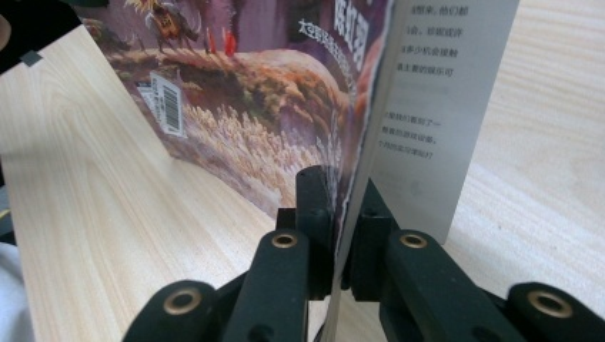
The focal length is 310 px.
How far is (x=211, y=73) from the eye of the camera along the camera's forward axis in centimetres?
11.8

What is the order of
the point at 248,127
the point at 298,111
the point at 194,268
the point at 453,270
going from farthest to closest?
the point at 194,268 → the point at 248,127 → the point at 298,111 → the point at 453,270

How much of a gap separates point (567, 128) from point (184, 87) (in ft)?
0.64

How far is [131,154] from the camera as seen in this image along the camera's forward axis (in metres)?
0.24

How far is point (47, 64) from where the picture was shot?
0.39m

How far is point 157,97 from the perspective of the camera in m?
0.18

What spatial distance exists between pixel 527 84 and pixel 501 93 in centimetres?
1.5

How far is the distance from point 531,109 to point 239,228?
17.8 centimetres

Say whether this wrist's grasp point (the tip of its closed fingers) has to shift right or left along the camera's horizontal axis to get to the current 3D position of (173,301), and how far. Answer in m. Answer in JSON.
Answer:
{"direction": "left", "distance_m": 0.032}

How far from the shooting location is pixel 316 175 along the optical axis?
0.10 metres

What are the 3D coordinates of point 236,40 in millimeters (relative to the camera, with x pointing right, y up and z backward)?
(-19, 39, -92)

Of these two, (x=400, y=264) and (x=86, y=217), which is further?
(x=86, y=217)

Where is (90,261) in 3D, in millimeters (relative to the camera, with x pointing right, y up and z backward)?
(-133, -57, -194)

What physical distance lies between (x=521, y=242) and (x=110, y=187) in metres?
0.26

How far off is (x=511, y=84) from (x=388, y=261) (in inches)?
6.74

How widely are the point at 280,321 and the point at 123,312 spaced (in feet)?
0.53

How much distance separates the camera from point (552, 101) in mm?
170

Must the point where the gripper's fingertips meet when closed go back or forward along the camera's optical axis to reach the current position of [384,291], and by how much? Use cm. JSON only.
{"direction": "back", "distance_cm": 3.5}

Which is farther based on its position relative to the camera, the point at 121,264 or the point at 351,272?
the point at 121,264

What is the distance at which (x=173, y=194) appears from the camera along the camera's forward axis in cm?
20.7

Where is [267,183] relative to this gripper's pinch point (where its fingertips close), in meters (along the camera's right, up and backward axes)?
(-0.026, 0.000, -0.047)

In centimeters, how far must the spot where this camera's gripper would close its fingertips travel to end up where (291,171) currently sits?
2.0

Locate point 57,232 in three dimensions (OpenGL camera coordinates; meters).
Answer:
(-0.171, -0.044, -0.215)

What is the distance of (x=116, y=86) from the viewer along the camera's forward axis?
0.31 metres

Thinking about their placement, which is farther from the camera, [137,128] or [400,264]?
[137,128]

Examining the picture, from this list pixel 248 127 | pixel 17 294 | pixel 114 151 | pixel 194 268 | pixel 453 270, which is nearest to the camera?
pixel 453 270

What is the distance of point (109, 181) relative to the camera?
0.762ft
